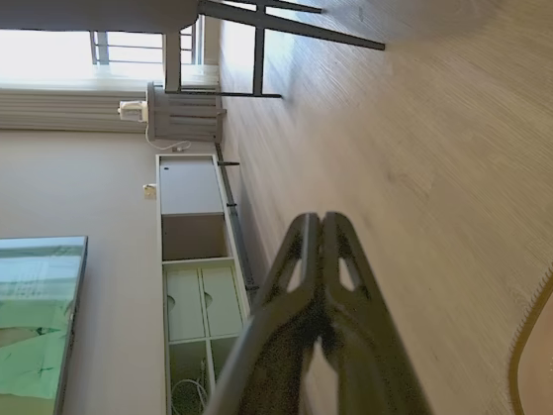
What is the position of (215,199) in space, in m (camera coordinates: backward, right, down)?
(-2.843, -0.344, -0.049)

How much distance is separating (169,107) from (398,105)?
10.723 feet

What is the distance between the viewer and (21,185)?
3.577 metres

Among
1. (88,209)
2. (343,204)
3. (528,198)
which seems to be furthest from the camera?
(88,209)

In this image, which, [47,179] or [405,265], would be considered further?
[47,179]

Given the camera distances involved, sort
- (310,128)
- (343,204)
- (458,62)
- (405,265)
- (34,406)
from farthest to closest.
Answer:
(34,406) > (310,128) > (343,204) > (405,265) > (458,62)

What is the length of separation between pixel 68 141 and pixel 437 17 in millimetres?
3872

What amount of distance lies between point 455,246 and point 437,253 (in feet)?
0.199

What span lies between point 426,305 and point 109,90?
12.328 feet

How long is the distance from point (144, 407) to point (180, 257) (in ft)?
2.634

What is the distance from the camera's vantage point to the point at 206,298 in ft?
7.223

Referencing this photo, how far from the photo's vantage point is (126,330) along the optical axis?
8.502 ft

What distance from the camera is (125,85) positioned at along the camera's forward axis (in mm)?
4141

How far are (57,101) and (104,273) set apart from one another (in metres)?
1.897

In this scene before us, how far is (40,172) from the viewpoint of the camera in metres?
3.727

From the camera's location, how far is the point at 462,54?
784 millimetres

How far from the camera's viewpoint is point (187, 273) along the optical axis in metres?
2.314

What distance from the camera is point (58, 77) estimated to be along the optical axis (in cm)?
408.5

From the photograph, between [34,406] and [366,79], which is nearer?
[366,79]

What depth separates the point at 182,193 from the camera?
2862mm

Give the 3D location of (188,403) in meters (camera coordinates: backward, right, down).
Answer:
(-2.063, -0.340, 0.763)

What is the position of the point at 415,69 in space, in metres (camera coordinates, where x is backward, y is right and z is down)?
(-0.939, 0.279, -0.274)

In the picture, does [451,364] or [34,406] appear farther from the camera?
[34,406]
